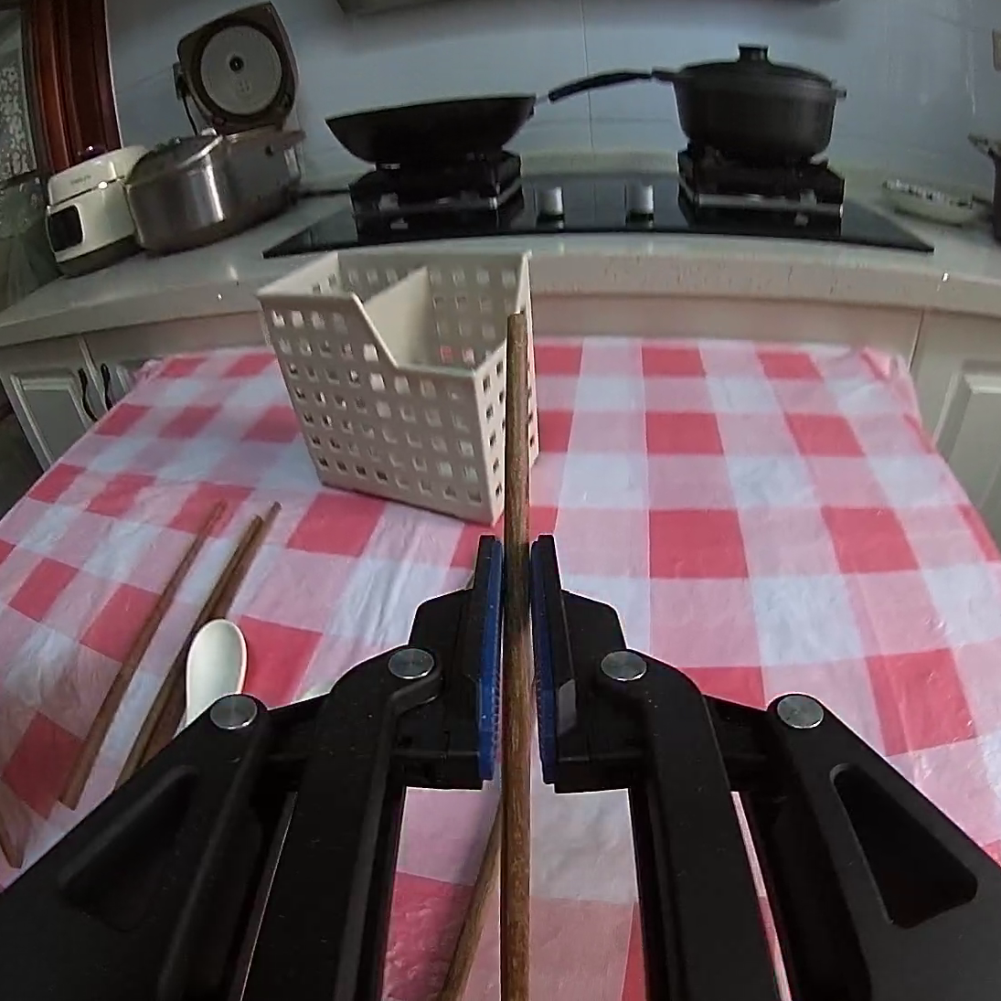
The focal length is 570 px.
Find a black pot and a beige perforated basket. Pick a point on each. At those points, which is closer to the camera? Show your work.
Black pot: pixel (756, 108), depth ≈ 56.8 cm
Beige perforated basket: pixel (410, 409), depth ≈ 31.4 cm
Compare the depths: 31.4 < 56.8
Closer to the camera: beige perforated basket
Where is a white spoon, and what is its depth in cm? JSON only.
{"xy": [218, 649], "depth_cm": 24.7}
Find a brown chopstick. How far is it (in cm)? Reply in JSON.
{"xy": [86, 760], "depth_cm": 19.1}
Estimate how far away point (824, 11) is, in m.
0.732
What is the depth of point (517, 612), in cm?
11.6
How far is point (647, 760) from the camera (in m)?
0.061
